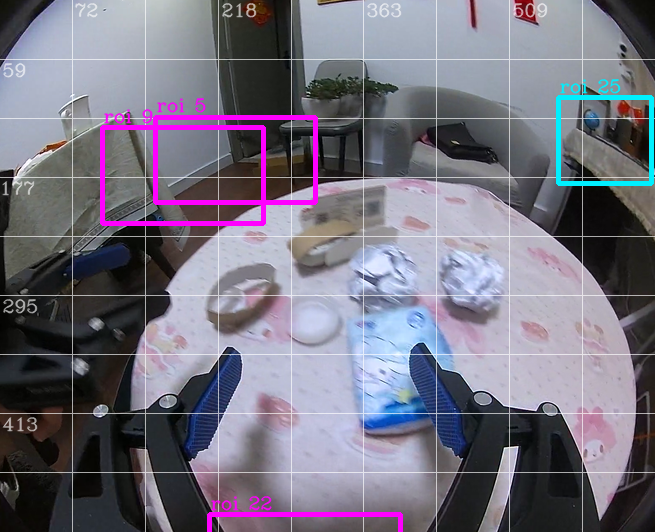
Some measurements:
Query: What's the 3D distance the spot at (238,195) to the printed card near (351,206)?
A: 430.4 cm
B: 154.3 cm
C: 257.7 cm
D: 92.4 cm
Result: B
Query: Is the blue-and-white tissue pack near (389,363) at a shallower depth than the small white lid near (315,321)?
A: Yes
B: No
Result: A
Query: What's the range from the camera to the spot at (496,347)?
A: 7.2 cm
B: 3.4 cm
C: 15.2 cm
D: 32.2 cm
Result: C
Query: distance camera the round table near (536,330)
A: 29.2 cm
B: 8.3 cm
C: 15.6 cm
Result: C
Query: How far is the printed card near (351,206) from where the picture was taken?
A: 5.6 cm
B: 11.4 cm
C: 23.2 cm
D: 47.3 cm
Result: C
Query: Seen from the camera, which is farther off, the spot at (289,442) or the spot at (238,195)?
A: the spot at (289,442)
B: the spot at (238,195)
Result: B
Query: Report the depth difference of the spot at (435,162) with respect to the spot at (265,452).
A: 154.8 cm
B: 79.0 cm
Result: B
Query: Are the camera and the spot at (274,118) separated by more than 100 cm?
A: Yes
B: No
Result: A
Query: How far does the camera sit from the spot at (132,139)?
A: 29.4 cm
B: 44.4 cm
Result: B
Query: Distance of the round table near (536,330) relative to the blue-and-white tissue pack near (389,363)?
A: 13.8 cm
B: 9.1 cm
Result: A
